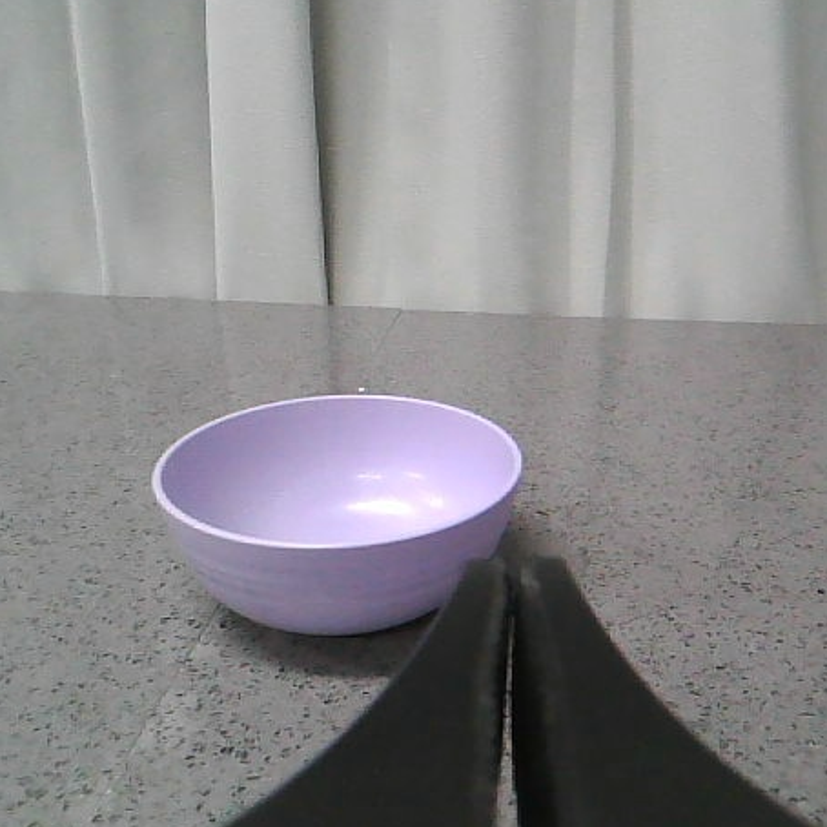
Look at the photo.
Distance between end-effector fingertips and the bowl?
Options: 43.2 centimeters | 27.4 centimeters | 68.1 centimeters
27.4 centimeters
